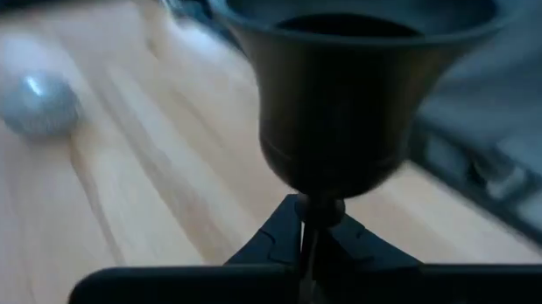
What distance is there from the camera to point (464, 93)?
314mm

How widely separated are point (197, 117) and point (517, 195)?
0.297 meters

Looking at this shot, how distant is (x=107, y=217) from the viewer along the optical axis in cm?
21.7

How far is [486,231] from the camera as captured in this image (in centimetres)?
20.7

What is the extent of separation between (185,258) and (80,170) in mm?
135

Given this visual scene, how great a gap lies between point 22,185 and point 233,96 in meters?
0.211

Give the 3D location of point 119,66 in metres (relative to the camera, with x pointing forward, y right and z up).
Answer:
(0.378, -0.202, 0.114)

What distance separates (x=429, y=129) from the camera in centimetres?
28.1

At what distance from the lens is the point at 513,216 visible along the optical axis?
213 millimetres

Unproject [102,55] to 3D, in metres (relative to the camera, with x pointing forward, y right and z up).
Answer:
(0.402, -0.240, 0.138)

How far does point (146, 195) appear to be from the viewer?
23.2 centimetres

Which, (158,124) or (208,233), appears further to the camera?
(158,124)

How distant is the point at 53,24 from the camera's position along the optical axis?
0.479 m

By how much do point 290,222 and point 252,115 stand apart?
233 mm

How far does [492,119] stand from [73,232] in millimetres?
397

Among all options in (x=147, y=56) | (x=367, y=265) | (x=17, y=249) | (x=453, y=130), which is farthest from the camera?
(x=147, y=56)

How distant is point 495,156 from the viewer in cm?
25.5

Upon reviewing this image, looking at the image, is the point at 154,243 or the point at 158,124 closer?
the point at 154,243

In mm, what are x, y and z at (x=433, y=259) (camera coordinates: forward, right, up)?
(193, 112, -75)

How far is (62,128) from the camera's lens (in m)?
0.274

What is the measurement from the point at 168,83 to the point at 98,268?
0.745 ft

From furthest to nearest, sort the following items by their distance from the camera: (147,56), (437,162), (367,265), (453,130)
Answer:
(147,56) > (453,130) > (437,162) > (367,265)

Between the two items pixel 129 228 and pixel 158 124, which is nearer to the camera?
pixel 129 228
